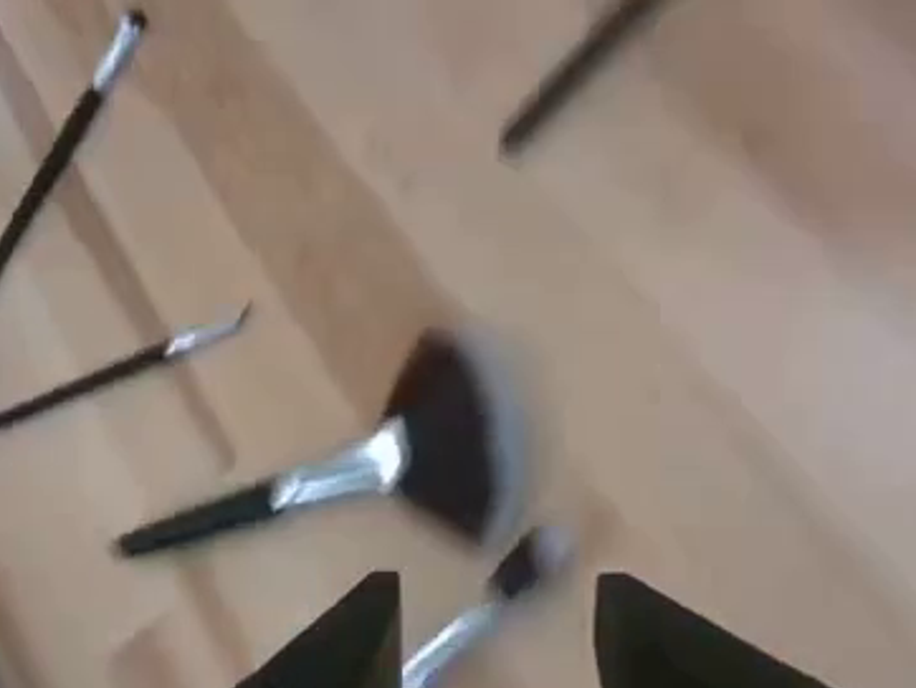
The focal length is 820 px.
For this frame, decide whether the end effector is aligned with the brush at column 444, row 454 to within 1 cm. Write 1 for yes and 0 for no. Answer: 0
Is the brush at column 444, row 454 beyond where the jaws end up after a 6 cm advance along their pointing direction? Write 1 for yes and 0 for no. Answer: 1
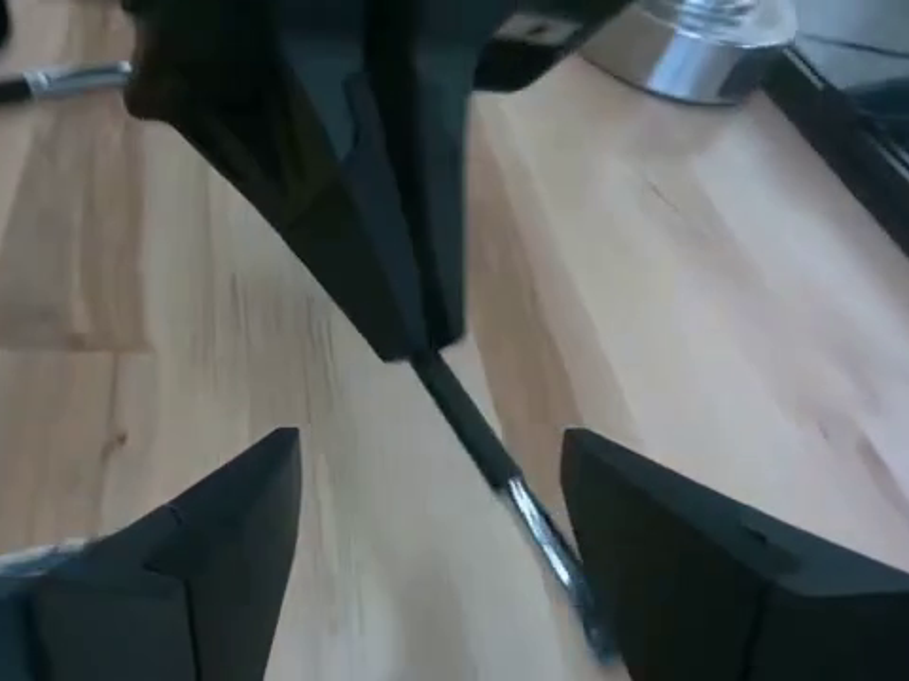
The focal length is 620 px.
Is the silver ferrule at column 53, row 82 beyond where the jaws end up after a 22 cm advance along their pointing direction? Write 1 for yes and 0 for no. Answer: 0
